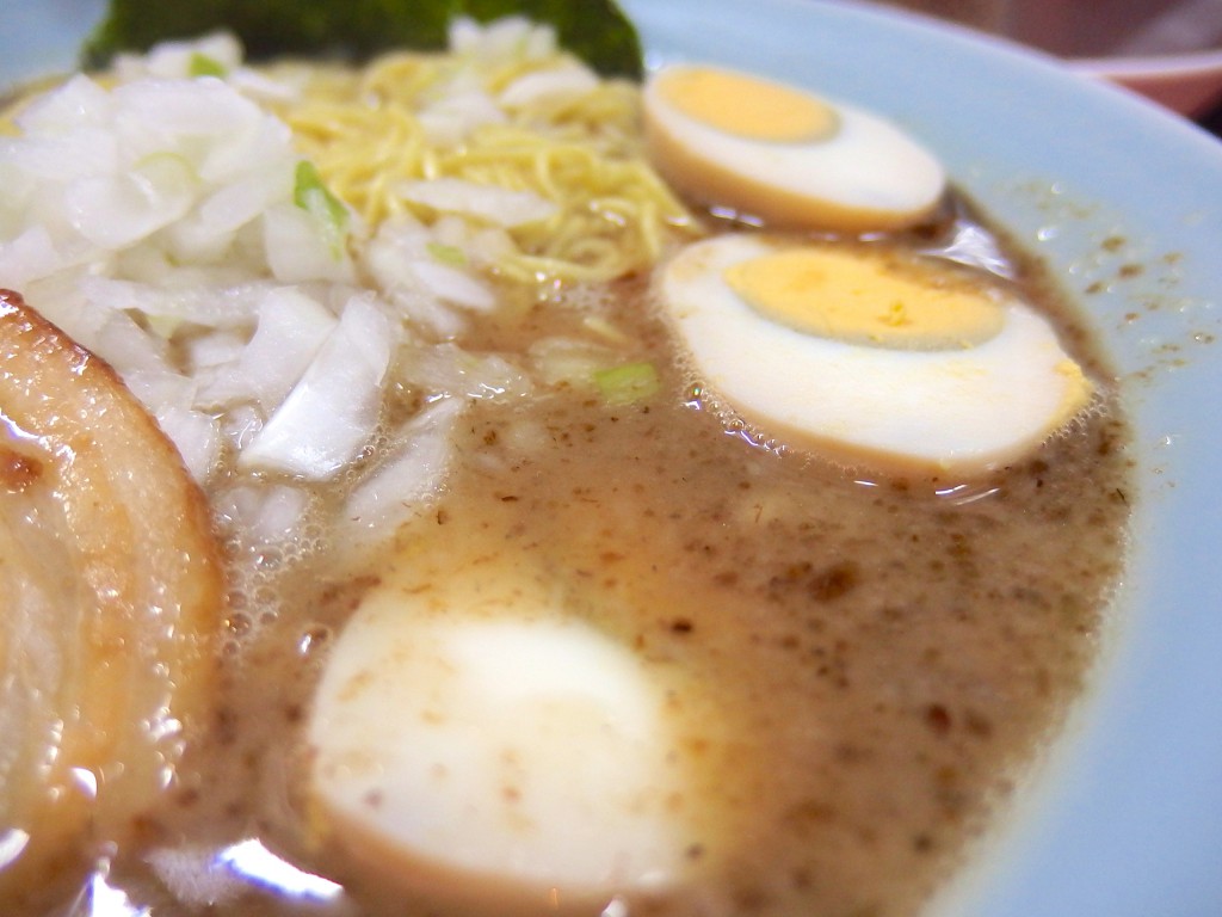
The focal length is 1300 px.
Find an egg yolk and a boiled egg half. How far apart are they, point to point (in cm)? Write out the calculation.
Egg yolk: pixel (864, 300), depth ≈ 15.7 cm
Boiled egg half: pixel (871, 355), depth ≈ 14.9 cm
Difference across the image ≈ 0.7 cm
Depth difference = 15.7 - 14.9 = 0.8 cm
Total distance = √(difference across the image² + depth difference²) = √(0.7² + 0.8²) = 1.1 cm
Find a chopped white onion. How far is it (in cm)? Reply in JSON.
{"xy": [328, 401], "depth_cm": 14.4}
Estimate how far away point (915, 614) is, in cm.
12.9
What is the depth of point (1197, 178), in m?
0.166
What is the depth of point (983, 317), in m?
0.155
